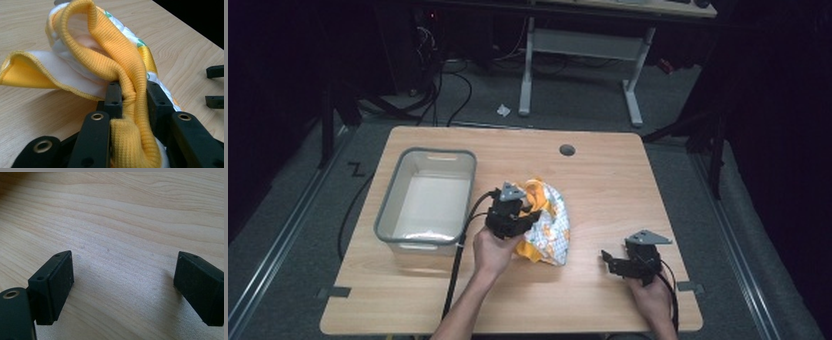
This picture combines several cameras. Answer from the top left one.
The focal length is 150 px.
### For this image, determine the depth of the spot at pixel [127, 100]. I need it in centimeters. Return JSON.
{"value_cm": 9.6}

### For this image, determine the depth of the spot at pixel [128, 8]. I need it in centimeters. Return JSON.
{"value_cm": 38.8}

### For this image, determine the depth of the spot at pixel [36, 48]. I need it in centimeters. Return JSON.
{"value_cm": 24.9}

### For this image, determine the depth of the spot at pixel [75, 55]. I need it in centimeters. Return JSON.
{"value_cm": 9.6}

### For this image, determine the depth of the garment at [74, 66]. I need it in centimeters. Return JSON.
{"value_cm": 11.4}

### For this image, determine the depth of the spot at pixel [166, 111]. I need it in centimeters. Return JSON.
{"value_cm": 7.6}

